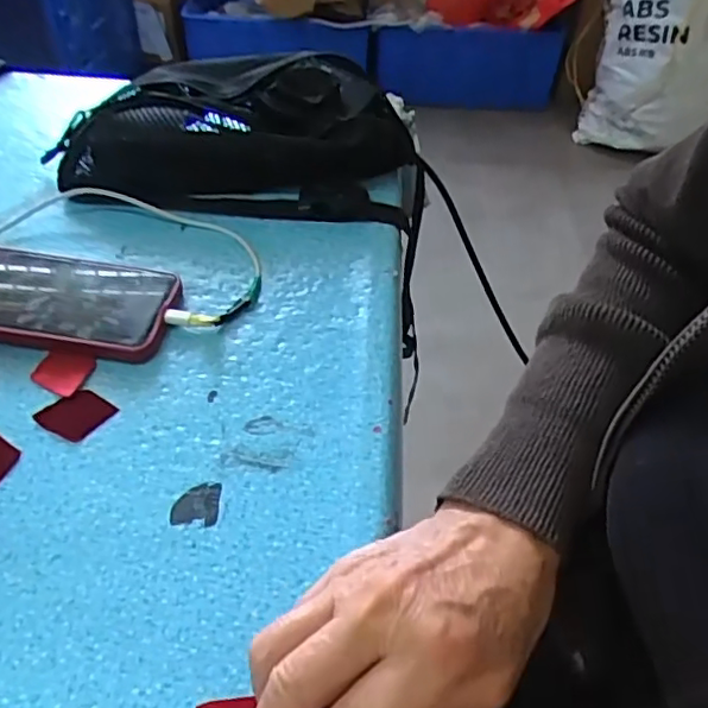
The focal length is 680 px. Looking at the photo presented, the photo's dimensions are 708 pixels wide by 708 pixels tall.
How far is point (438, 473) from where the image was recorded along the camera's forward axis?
1224 mm

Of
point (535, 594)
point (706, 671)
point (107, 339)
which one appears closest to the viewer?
point (706, 671)

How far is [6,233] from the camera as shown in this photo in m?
0.512

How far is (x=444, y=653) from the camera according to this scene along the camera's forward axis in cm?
24.6

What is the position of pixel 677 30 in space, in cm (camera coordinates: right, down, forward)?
(81.0, -81.0, 171.3)

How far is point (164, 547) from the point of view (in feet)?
1.165

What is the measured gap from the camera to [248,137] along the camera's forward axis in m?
0.518

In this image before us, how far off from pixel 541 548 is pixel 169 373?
0.824 feet

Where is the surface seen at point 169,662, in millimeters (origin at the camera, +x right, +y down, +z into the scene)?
(-86, 143, 318)

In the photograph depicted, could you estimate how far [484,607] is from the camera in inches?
10.40

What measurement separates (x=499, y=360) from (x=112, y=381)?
98.9 centimetres

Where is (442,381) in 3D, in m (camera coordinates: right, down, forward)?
(0.168, 0.053, 1.299)

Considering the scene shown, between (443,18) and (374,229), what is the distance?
5.467 feet

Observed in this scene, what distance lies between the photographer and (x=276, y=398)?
0.422 meters

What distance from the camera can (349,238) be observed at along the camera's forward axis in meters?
0.525

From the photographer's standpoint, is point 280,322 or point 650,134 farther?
point 650,134

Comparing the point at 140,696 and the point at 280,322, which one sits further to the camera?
the point at 280,322

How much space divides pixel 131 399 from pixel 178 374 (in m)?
0.032

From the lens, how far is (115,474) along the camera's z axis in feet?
1.254

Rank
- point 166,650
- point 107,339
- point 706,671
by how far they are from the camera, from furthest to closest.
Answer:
point 107,339, point 166,650, point 706,671

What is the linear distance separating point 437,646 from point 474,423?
3.457ft

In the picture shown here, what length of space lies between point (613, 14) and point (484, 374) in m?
1.175

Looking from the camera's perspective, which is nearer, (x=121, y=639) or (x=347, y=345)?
(x=121, y=639)
